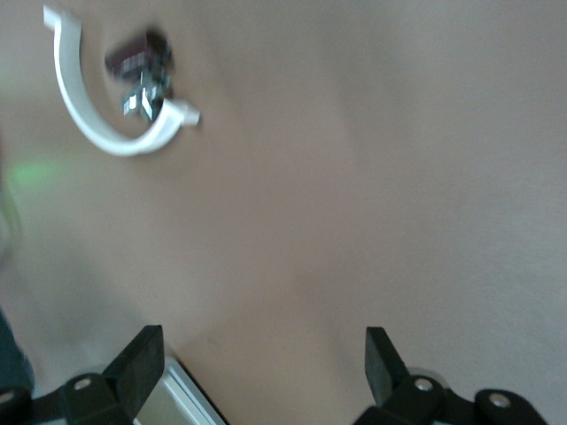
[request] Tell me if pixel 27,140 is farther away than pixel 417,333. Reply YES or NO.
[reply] YES
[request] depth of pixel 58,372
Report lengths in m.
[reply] 0.628 m
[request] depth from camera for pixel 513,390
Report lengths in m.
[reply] 0.287 m
